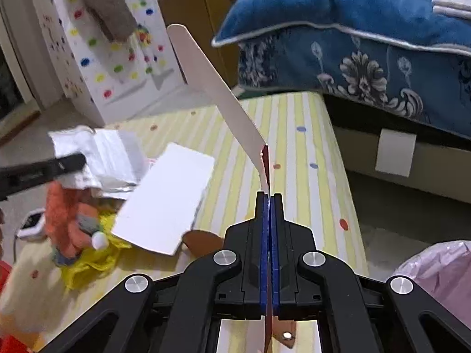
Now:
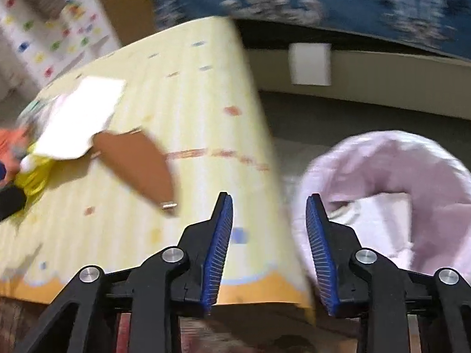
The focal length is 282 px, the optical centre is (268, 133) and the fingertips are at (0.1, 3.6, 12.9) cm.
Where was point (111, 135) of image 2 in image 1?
[202, 232]
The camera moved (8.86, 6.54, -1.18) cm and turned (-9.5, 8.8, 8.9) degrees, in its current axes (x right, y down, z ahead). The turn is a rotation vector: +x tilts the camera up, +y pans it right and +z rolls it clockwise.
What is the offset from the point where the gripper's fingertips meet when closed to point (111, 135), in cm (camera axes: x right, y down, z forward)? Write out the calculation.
Match in image 1: (202, 232)
Lens distortion: too large to triangulate
Depth by eye ≈ 26.8 cm
Right of the camera ≈ -16.9 cm
Down from the camera ≈ 0.2 cm
From the fingertips = (right, down, depth) − fingertips = (-16.9, 0.2, 26.8) − (0.1, 3.6, 12.9) = (-17.0, -3.4, 13.9) cm
Would closing now pinch that exact spot? no
